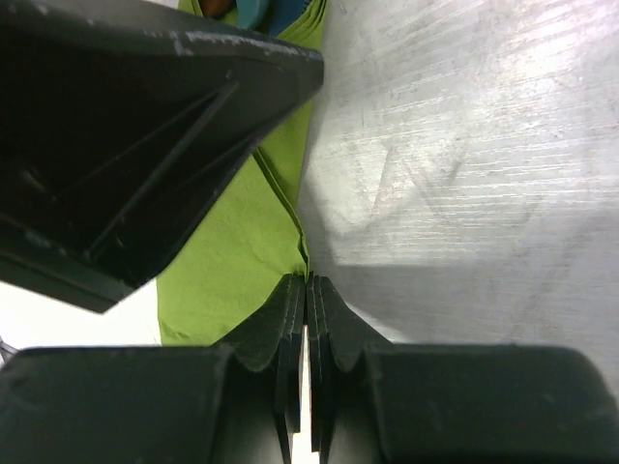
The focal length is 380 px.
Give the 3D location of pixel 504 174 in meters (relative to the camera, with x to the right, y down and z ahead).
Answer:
(0.053, -0.015, 0.101)

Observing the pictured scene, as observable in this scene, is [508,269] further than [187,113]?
Yes

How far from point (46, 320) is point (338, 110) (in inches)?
17.82

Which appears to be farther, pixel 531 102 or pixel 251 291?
pixel 251 291

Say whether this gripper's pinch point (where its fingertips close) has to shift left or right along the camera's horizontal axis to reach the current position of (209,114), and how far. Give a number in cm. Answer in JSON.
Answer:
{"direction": "left", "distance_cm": 1.9}

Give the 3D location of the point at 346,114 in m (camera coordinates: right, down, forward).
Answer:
(0.013, -0.038, 0.123)

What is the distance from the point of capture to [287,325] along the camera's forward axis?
9.1 centimetres

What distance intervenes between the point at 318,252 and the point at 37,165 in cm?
10.1

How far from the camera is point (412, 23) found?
0.103m

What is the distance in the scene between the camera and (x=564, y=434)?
2.9 centimetres

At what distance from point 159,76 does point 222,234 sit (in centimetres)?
10.0

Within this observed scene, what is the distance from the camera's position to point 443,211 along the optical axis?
11.5 cm

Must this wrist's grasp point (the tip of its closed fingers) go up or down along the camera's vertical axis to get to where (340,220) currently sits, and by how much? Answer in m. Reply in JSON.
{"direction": "up", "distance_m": 0.022}

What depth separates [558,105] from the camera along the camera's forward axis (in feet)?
0.294

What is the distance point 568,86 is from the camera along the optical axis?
8.7cm

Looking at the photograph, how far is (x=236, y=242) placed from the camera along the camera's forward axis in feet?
0.529

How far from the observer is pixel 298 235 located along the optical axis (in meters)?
0.146

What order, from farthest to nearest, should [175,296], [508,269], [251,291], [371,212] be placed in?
[175,296] → [251,291] → [371,212] → [508,269]

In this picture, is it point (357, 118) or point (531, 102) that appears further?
point (357, 118)

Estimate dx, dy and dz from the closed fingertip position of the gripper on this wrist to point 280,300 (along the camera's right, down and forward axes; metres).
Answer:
(-0.005, 0.001, -0.039)

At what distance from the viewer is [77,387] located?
31 mm

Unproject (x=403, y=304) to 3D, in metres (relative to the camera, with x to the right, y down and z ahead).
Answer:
(0.034, 0.026, 0.134)

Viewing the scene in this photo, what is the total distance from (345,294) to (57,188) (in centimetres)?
10.5

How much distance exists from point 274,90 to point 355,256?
6.8cm

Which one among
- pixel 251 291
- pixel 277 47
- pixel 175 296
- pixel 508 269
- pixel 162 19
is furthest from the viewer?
pixel 175 296

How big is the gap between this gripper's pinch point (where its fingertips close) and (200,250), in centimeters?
5.2

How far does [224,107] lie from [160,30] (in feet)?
0.087
